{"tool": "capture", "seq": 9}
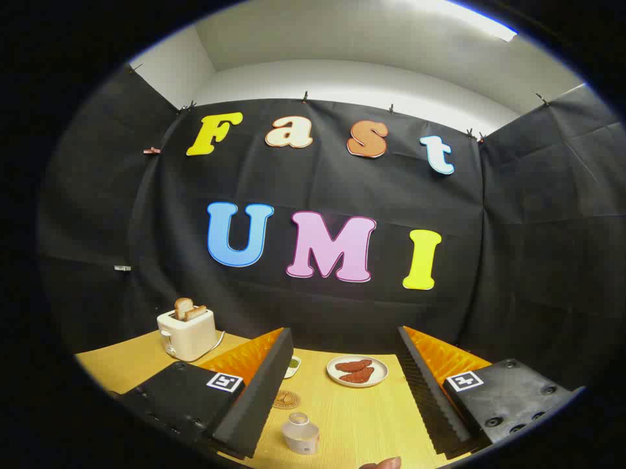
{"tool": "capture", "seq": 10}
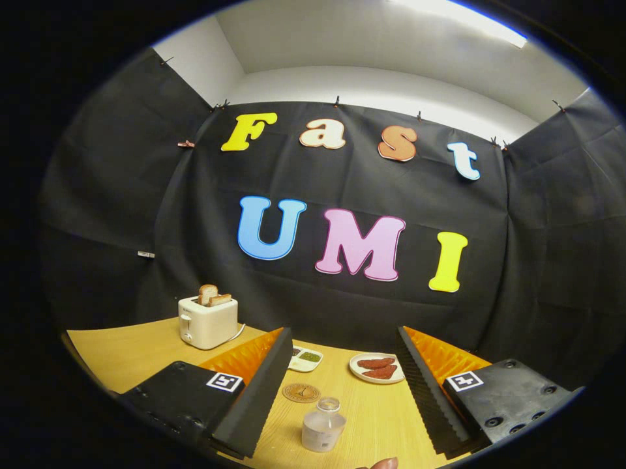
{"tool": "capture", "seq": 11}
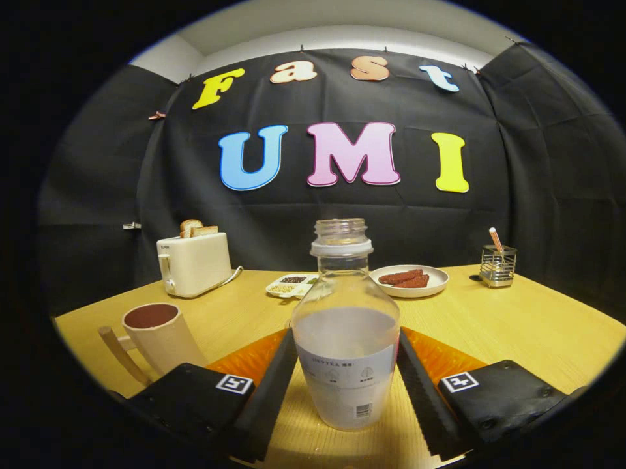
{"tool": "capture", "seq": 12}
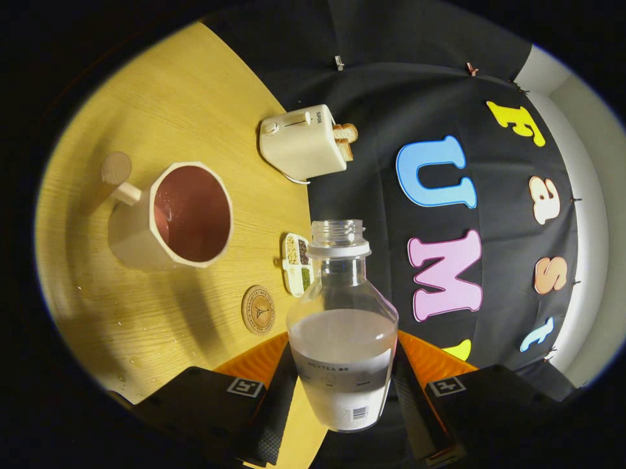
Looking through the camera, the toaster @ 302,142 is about 38.3 cm away.
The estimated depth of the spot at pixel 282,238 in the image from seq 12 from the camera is 45.4 cm.
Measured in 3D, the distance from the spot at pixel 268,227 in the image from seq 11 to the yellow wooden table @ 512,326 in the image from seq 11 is 77.4 cm.
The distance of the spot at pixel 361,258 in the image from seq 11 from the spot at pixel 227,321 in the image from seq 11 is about 33.4 cm.
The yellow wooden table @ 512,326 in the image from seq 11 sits 18.3 cm from the camera.
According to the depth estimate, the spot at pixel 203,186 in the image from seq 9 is 90.2 cm from the camera.
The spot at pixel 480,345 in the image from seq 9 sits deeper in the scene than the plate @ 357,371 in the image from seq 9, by 8.0 cm.
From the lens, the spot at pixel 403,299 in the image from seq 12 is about 65.7 cm away.
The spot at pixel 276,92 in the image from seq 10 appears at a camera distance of 114.1 cm.
